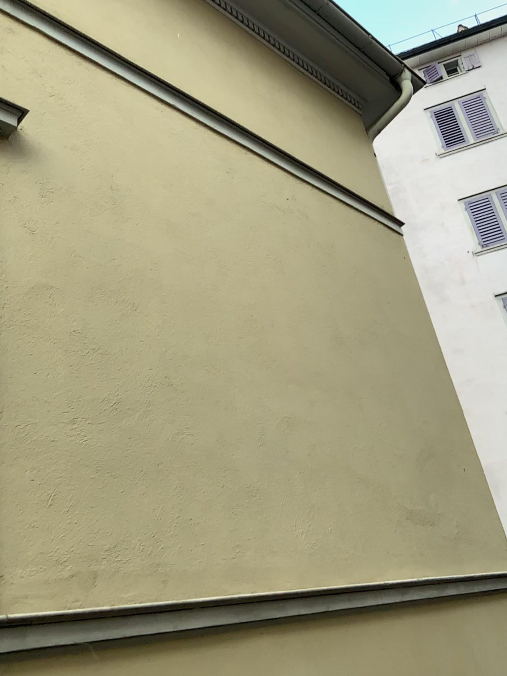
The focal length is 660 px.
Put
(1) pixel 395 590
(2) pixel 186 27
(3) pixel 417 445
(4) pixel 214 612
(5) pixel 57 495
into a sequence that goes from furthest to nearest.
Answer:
(2) pixel 186 27, (3) pixel 417 445, (1) pixel 395 590, (4) pixel 214 612, (5) pixel 57 495

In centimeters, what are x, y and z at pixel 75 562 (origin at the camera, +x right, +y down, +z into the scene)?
(-61, 77, 227)

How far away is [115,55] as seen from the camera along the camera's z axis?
12.4 ft

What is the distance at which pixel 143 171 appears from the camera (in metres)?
3.49

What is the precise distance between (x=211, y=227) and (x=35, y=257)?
1234 mm

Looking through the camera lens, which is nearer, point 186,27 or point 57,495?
point 57,495

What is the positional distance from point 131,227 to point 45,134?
576mm

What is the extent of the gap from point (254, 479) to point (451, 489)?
187 cm

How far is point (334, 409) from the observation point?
3.81 metres

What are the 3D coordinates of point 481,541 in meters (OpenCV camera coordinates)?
(1.53, 1.36, 4.43)

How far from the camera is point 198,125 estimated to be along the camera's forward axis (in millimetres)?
4122

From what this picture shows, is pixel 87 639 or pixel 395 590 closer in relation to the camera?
pixel 87 639

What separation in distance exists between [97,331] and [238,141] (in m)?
2.14

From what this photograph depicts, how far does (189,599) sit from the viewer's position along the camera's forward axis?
8.21ft

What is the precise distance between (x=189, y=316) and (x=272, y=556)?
1196 millimetres

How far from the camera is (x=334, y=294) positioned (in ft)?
14.4

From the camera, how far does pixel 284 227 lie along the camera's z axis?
4327 millimetres

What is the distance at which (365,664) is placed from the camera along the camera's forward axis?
307cm

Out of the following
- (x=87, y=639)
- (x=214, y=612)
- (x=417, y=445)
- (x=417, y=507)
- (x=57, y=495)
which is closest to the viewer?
(x=87, y=639)

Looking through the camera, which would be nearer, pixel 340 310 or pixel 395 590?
pixel 395 590

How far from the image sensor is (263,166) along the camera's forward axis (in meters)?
4.51

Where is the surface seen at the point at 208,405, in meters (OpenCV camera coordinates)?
(-0.21, 0.32, 3.08)

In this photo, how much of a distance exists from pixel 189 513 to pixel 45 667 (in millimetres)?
840
